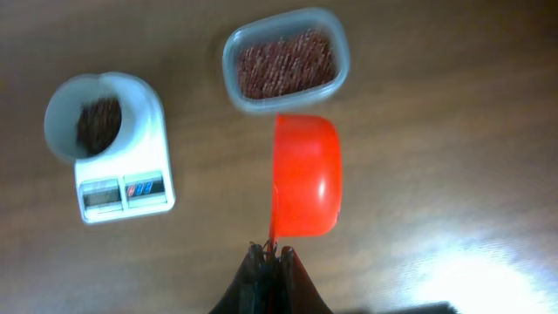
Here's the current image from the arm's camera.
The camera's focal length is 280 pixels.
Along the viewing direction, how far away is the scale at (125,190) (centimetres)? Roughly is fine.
About 44 centimetres
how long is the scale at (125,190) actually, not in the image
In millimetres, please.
About 218 millimetres
